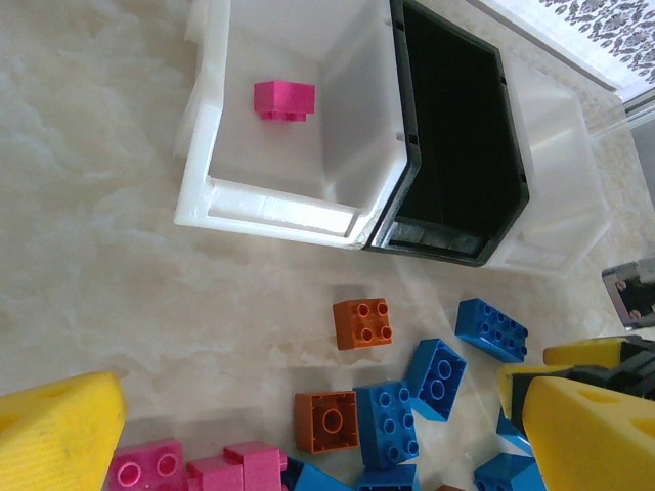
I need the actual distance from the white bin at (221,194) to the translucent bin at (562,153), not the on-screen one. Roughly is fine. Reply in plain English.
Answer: Between the white bin at (221,194) and the translucent bin at (562,153), the distance is 349 mm.
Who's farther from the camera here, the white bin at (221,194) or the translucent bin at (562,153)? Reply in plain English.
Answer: Depth comparison of the white bin at (221,194) and the translucent bin at (562,153): the farther is the translucent bin.
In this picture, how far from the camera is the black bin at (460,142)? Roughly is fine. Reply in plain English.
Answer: The camera is separated from the black bin at (460,142) by 352 mm.
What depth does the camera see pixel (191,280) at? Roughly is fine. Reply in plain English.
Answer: The z-distance from the camera to pixel (191,280) is 235 mm.
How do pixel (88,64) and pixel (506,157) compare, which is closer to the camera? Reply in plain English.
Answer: Checking pixel (88,64) against pixel (506,157), the one with less depth is pixel (88,64).
